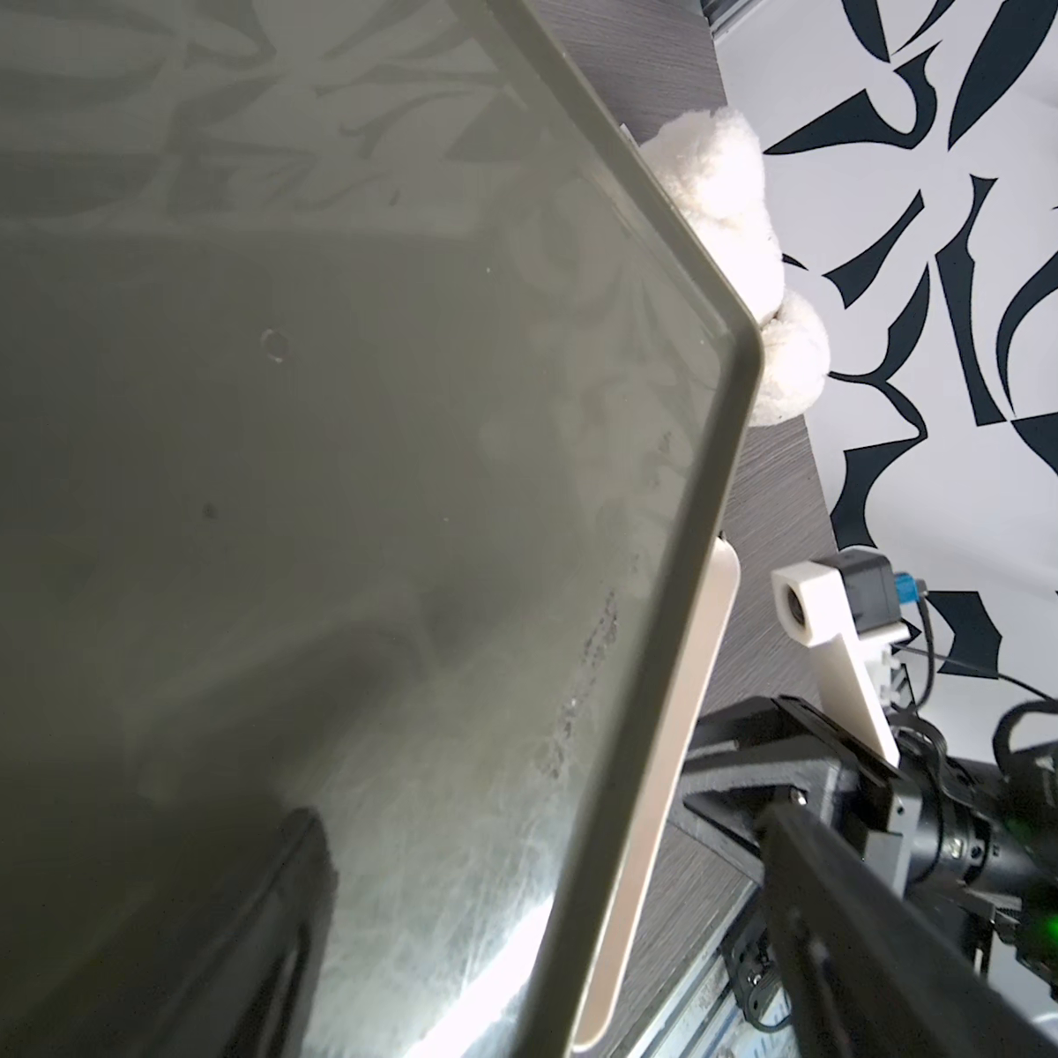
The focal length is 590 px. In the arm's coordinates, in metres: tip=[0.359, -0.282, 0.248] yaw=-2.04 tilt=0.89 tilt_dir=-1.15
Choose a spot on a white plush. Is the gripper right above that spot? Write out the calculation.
White plush: pixel (705, 148)
Going straight down, the gripper lands at: (457, 806)
Error right in the picture ≈ 0.225 m
Error up in the picture ≈ 0.309 m
Picture right, in the arm's axes = (cos(yaw), sin(yaw)) = (cos(-2.04), sin(-2.04)) = (-0.452, -0.892)
Picture up, in the arm's axes = (-sin(yaw), cos(yaw)) = (0.892, -0.452)
Move = error right * picture right + error up * picture up = 0.225 * (-0.452, -0.892) + 0.309 * (0.892, -0.452) = (0.174, -0.340) m
New position = tip + move = (0.359, -0.282) + (0.174, -0.340) = (0.533, -0.622) m
Length of the move = sqrt(0.174^2 + (-0.340)^2) = 0.382 m
Lined up (within 0.02 m)? 0.382 >= 0.02, so no
